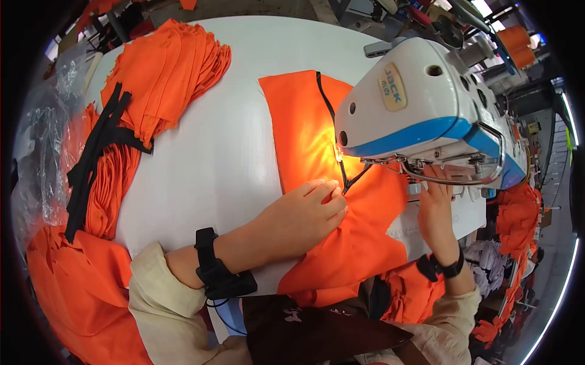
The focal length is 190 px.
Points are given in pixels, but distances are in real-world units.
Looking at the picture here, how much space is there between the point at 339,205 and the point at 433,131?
15.1 cm

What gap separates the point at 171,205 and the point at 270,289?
19.1cm

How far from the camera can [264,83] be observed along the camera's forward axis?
0.861ft

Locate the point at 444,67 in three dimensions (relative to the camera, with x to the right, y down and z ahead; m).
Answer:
(0.093, -0.077, 0.070)

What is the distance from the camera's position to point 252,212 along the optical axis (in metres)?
0.26

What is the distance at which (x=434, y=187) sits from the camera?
0.762 ft

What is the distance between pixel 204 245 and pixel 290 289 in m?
0.15

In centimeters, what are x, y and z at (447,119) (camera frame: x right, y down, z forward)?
(9.1, -4.3, 8.0)

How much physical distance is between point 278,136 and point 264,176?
0.06m

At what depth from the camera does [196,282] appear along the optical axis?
0.17 m

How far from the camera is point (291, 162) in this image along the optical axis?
0.25m

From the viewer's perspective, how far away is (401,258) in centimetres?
29.8

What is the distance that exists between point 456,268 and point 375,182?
22.0 cm

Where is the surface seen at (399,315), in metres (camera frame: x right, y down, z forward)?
(0.382, 0.465, 0.504)

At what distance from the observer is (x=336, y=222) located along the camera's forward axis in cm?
24.3

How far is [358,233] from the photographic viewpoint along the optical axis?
0.27 meters

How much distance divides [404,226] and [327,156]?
0.21 meters

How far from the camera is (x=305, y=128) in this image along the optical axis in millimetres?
258
